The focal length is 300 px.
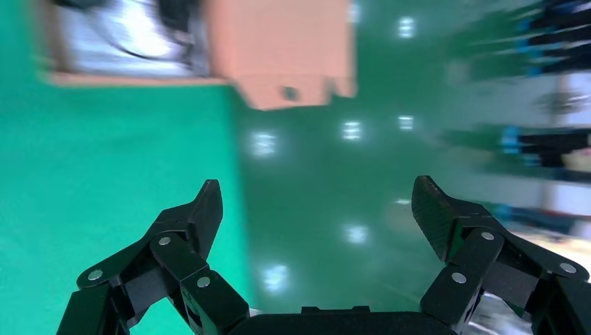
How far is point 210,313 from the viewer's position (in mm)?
71

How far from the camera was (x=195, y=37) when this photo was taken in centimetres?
40.1

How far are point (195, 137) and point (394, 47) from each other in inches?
23.23

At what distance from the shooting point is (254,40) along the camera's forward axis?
0.428 m

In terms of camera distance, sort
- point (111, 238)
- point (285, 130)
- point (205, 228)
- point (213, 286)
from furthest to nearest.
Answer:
point (285, 130) > point (111, 238) > point (205, 228) > point (213, 286)

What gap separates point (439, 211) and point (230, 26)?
378mm

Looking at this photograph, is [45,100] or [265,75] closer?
[45,100]

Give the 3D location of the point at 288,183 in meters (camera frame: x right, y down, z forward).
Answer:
(-0.018, 0.027, 0.625)

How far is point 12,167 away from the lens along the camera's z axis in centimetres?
31.4

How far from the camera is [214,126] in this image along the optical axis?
18.88 inches

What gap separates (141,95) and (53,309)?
11.17 inches

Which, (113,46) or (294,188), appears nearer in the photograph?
(113,46)

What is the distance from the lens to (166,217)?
0.114 m

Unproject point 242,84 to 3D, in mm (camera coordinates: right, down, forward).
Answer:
(-78, -122, 432)

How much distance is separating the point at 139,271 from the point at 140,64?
348mm

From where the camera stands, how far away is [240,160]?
1.734 ft

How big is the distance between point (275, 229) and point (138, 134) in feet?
1.069

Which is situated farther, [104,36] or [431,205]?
[104,36]

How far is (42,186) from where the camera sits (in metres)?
0.333

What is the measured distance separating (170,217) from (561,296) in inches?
4.85

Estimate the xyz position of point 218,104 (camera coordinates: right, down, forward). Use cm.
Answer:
(-12.4, -10.5, 47.8)

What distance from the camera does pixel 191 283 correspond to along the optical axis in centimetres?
8.0

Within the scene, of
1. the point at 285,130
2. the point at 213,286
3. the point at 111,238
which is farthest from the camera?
the point at 285,130
